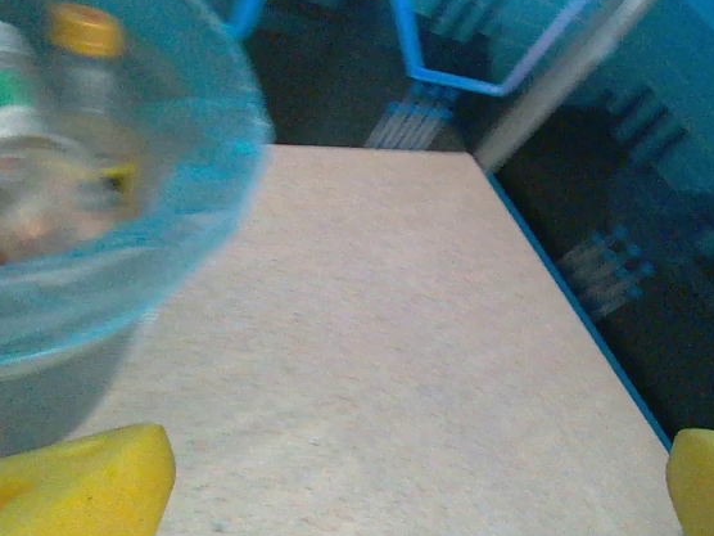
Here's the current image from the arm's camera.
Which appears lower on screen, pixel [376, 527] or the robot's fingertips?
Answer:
Pixel [376, 527].
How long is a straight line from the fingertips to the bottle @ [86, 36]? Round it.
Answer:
About 30 centimeters.
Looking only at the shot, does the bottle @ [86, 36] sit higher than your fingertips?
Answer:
Yes.
